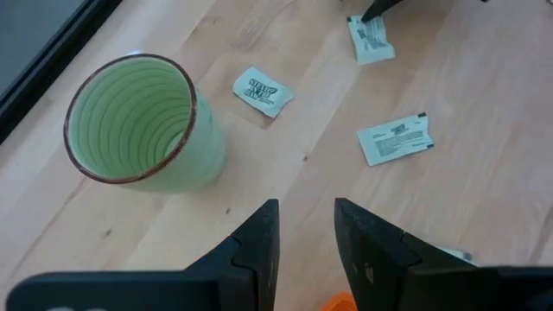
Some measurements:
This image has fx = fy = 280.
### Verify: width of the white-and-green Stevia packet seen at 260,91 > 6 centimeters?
No

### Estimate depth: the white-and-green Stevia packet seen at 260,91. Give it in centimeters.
27.9

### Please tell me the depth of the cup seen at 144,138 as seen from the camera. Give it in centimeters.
23.8

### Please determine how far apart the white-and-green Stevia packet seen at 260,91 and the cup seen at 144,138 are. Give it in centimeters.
11.6

